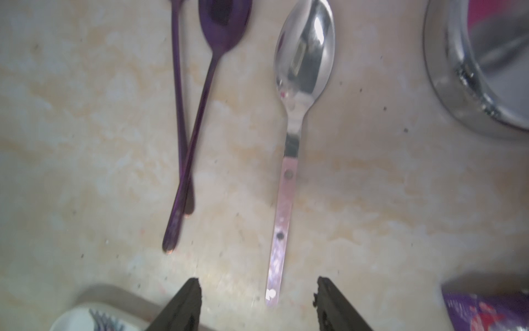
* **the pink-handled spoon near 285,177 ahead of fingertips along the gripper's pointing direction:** 6.7 centimeters
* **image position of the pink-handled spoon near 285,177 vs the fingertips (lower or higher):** higher
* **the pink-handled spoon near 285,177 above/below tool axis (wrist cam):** up: 1.7 centimeters
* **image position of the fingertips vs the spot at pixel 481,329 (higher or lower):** higher
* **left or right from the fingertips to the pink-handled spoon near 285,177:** right
